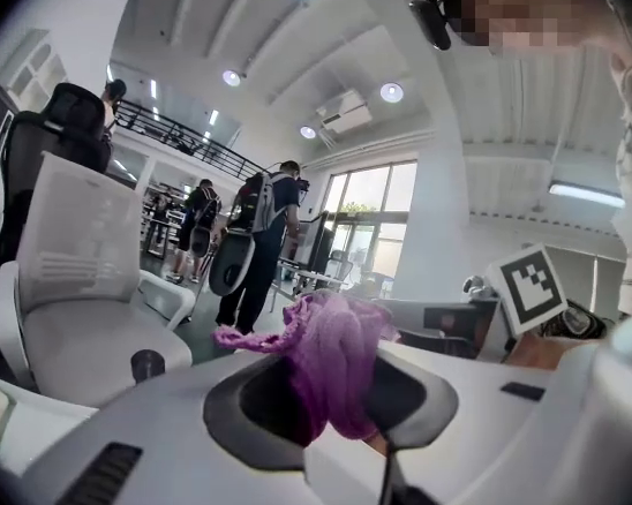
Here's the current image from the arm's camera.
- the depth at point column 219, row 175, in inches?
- 177.1 inches, roughly.
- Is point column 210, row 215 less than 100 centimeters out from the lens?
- No.
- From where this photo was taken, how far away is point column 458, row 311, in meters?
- It's 0.121 meters away.
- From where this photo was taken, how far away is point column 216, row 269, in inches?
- 42.3 inches from the camera.
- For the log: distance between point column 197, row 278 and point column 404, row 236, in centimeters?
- It's about 409.7 centimeters.
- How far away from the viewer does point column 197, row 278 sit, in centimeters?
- About 244.2 centimeters from the camera.
